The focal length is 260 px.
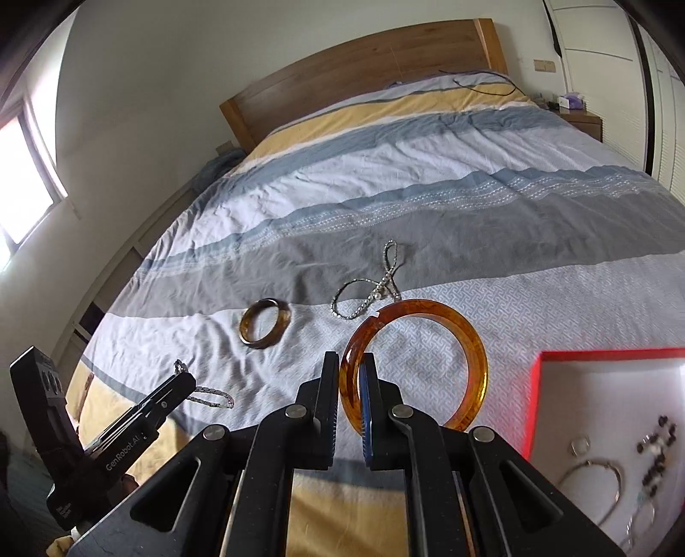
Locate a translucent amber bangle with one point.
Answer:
[413,364]

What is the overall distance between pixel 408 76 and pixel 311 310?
151.2 centimetres

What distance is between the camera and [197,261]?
60.1 centimetres

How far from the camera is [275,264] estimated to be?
16.27 inches

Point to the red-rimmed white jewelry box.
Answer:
[600, 356]

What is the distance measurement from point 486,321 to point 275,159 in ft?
3.843

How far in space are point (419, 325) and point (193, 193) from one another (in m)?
2.040

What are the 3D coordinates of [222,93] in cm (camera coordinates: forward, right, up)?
(129.1, -87.5, 138.3)

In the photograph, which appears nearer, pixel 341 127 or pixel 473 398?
pixel 473 398

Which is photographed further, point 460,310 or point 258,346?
point 258,346

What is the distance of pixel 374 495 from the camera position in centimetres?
15.9

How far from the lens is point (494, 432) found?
0.064m

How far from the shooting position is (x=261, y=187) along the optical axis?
2.746 feet

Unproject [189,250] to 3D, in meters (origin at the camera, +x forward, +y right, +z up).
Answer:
(0.684, -0.478, 0.125)

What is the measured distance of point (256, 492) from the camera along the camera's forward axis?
4.5cm

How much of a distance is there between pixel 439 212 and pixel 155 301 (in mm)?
667

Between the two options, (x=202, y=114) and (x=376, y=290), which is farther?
(x=202, y=114)

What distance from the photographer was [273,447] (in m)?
0.061

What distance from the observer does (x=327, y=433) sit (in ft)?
0.238
